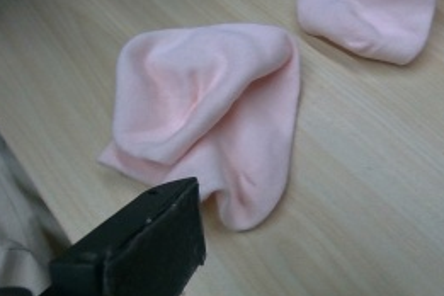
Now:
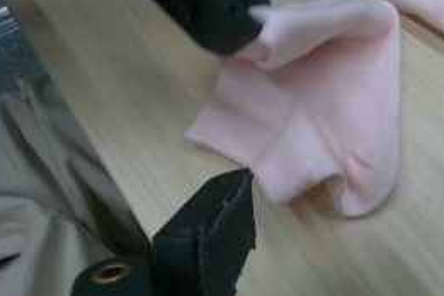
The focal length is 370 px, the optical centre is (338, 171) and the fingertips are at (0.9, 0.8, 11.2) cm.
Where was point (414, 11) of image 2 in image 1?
[321, 33]
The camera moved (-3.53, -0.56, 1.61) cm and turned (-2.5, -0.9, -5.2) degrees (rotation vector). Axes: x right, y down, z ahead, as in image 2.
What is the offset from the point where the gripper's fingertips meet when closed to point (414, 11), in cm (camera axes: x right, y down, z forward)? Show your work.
Same point in image 1: (321, 33)
Lens distortion: small
Without the rotation = (321, 33) rotated by (2.5, 0.9, 5.2) degrees = (340, 14)
Parallax in x = 340 - 414 = -74 px
Pixels from centre = 340 - 338 = 2 px
Depth = (focal length × move right - pixels from centre × move ahead) / parallax = (370 × (-3.53) - 2 × 1.61) / (-74) = (-1306.1 - 3.22) / (-74) = -1309.32 / (-74) = 17.7 cm
Right of the camera = (x - centre x) × depth / focal length = (414 - 338) × 17.7 / 370 = 3.6 cm
Down from the camera = (y - centre y) × depth / focal length = (11 - 171) × 17.7 / 370 = -7.7 cm
From the fingertips = (right, down, depth) - fingertips = (3.6, -7.7, 17.7) - (0.9, 0.8, 11.2) = (2.7, -8.5, 6.5) cm
Between the fingers? no
